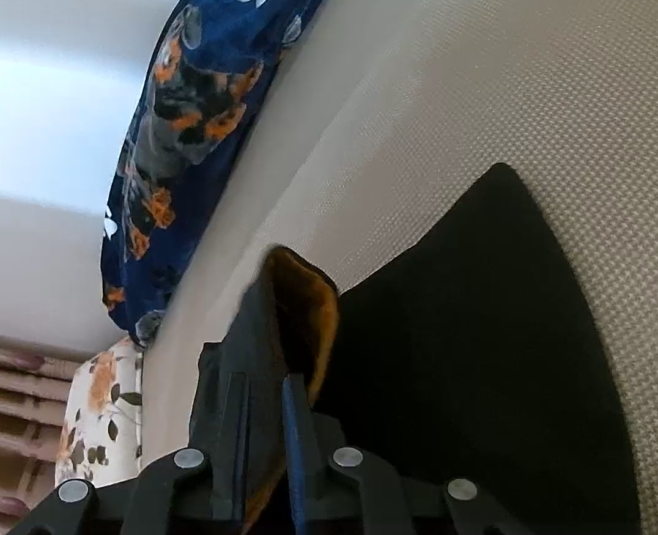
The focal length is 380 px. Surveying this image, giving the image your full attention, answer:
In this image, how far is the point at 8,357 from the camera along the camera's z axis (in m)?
0.939

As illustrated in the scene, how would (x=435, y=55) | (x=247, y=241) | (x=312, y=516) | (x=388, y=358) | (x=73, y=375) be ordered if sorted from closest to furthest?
(x=312, y=516) < (x=388, y=358) < (x=435, y=55) < (x=247, y=241) < (x=73, y=375)

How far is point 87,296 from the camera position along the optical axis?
2.974 feet

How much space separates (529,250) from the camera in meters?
0.130

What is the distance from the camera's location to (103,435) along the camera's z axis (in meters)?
0.739

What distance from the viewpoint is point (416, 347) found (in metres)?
0.167

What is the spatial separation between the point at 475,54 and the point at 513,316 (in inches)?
5.75

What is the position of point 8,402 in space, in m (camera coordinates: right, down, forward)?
(-1.056, 0.453, 0.864)

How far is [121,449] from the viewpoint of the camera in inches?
27.63

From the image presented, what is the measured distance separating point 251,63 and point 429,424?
42.7 centimetres

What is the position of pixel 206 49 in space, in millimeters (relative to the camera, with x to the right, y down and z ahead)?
(-131, -259, 371)

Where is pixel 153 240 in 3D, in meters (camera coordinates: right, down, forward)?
(-0.283, -0.047, 0.568)

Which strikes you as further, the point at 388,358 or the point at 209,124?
the point at 209,124

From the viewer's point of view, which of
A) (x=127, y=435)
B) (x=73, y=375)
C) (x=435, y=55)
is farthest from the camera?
(x=73, y=375)

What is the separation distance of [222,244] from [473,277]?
0.382 meters

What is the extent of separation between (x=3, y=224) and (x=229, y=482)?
0.932 meters

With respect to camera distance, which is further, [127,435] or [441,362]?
[127,435]

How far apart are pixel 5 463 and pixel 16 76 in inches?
47.45

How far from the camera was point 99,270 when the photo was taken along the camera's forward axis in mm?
839

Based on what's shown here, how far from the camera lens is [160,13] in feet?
1.417

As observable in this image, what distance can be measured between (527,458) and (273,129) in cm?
39.5

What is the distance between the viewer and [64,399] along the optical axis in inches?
39.40

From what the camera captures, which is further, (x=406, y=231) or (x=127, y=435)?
(x=127, y=435)
